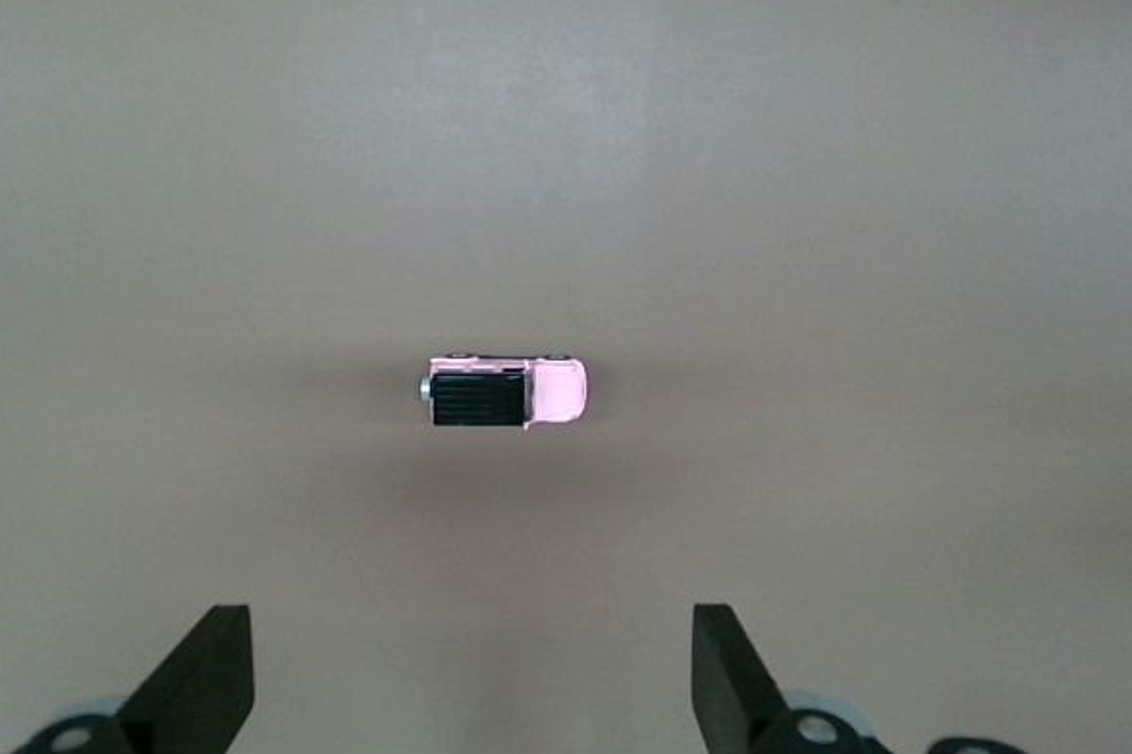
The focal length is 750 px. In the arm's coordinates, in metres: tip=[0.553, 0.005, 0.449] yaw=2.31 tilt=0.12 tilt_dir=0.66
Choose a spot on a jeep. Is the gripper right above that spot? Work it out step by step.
Jeep: pixel (510, 398)
Going straight down, the gripper lands at: (512, 299)
Offset right in the image: about -0.003 m
Offset up in the image: about -0.069 m
Image right, in the arm's axes = (cos(yaw), sin(yaw)) = (cos(2.31), sin(2.31)) = (-0.674, 0.739)
Image up, in the arm's axes = (-sin(yaw), cos(yaw)) = (-0.739, -0.674)
Move = offset right * image right + offset up * image up = -0.003 * (-0.674, 0.739) + (-0.069) * (-0.739, -0.674) = (0.053, 0.044) m
Goal = tip + move = (0.553, 0.005) + (0.053, 0.044) = (0.606, 0.049) m
Distance to move = sqrt(0.053^2 + 0.044^2) = 0.069 m
Lined up (within 0.02 m)? 0.069 >= 0.02, so no
